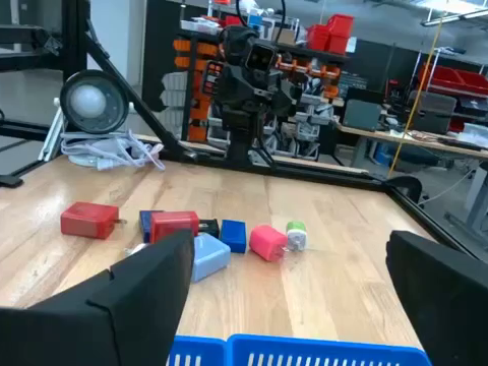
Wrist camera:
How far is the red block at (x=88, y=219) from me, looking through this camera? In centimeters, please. Somewhere near 40.5 cm.
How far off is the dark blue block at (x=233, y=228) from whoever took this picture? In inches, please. Depth: 18.3 in.
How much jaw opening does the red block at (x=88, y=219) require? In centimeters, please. 4.4 cm, roughly.
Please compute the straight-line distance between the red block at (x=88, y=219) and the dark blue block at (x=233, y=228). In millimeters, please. They're about 186 mm apart.
